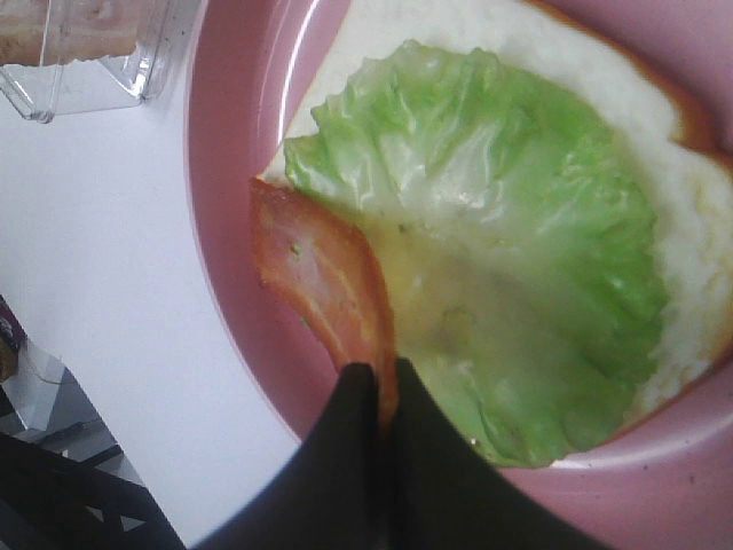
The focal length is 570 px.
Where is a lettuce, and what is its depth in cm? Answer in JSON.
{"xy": [495, 197], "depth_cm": 13.8}
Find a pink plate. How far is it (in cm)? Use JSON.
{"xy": [653, 489], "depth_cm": 14.9}
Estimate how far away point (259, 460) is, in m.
0.27
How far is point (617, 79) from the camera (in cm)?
12.4
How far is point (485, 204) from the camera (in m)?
0.14
